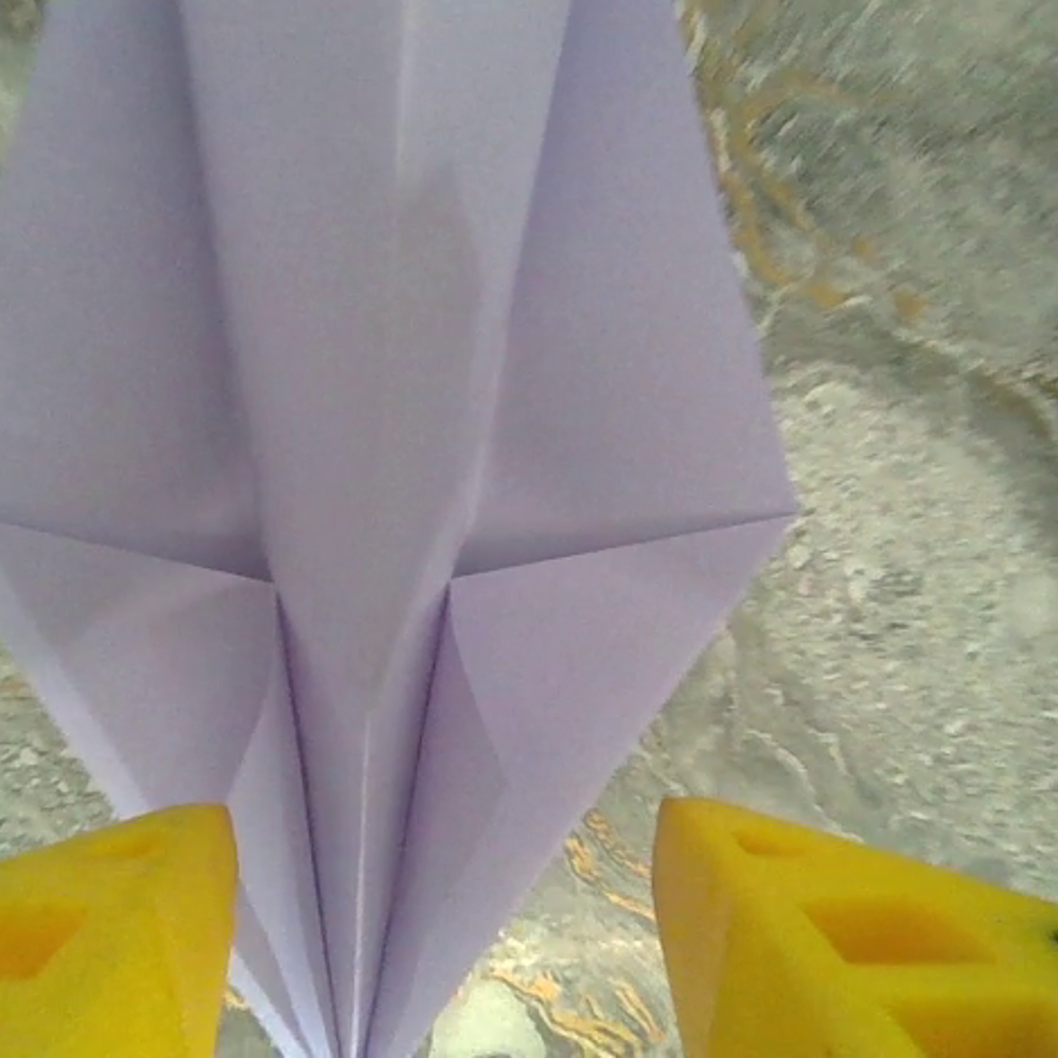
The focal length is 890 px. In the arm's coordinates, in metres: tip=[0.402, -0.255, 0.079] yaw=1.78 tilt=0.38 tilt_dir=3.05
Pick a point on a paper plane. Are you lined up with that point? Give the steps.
Paper plane: pixel (375, 427)
Spot straight below the gripper: (414, 752)
Error right in the picture ~ -0.005 m
Error up in the picture ~ 0.045 m
Picture right, in the arm's axes = (cos(yaw), sin(yaw)) = (cos(1.78), sin(1.78)) = (-0.208, 0.978)
Picture up, in the arm's axes = (-sin(yaw), cos(yaw)) = (-0.978, -0.208)
Move = error right * picture right + error up * picture up = -0.005 * (-0.208, 0.978) + 0.045 * (-0.978, -0.208) = (-0.043, -0.014) m
Goal = tip + move = (0.402, -0.255) + (-0.043, -0.014) = (0.359, -0.269) m
Length of the move = sqrt((-0.043)**2 + (-0.014)**2) = 0.045 m
Lined up (within 0.02 m)? 0.045 >= 0.02, so no
